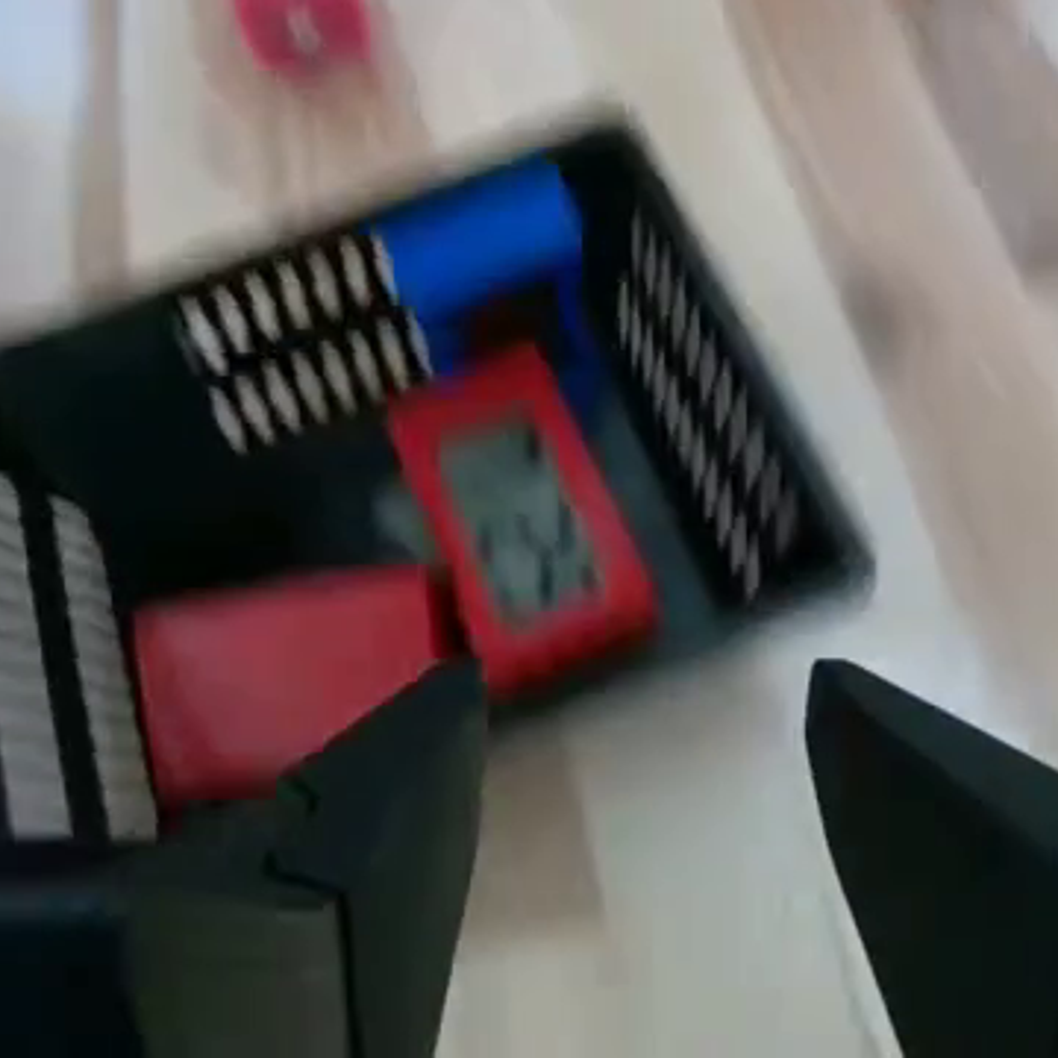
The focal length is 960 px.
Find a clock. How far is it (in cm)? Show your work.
Pixel: (553, 598)
Edges: (442, 551), (604, 482)
Span in pixels = sqrt((604 - 442)^2 + (551 - 482)^2) = 176 px
True span: about 3.4 cm
Distance from the camera = focal length * true span / span in pixels = 960 * 3.4 / 176 = 18.5 cm
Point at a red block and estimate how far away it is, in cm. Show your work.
Pixel: (274, 662)
Edges: (141, 712), (442, 655)
Span in pixels = sqrt((442 - 141)^2 + (712 - 655)^2) = 306 px
True span: about 6.0 cm
Distance from the camera = focal length * true span / span in pixels = 960 * 6.0 / 306 = 18.8 cm
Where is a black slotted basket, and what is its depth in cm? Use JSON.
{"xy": [136, 439], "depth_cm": 20.4}
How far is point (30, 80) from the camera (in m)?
0.291
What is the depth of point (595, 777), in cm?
19.6
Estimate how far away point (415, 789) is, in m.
0.075
